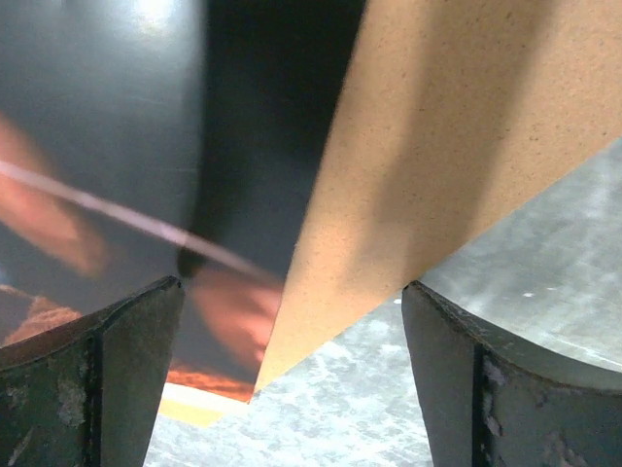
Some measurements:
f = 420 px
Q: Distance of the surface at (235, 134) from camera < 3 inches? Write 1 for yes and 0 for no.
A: 0
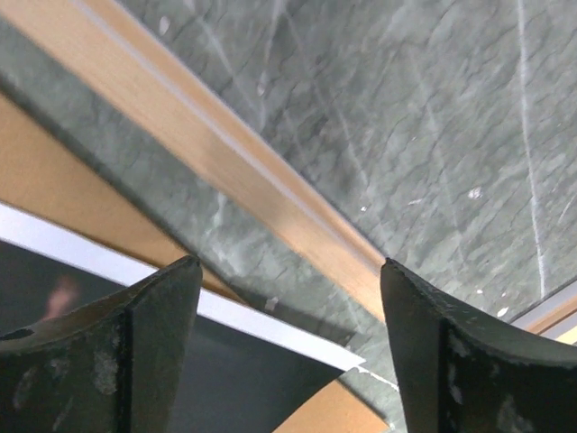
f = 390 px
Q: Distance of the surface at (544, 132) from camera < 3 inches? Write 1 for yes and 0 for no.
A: 0
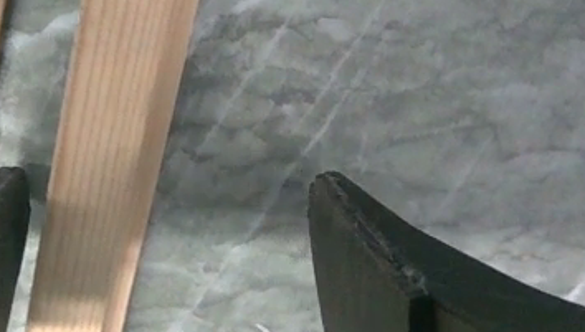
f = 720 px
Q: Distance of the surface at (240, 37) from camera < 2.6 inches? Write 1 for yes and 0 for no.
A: 0
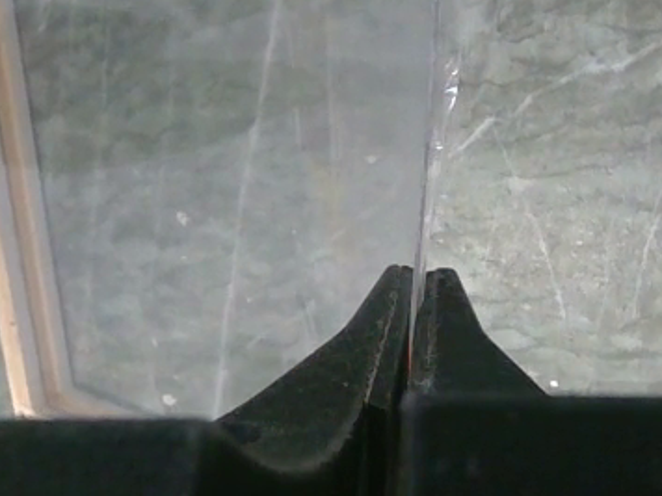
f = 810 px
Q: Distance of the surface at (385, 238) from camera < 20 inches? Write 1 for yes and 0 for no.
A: 1
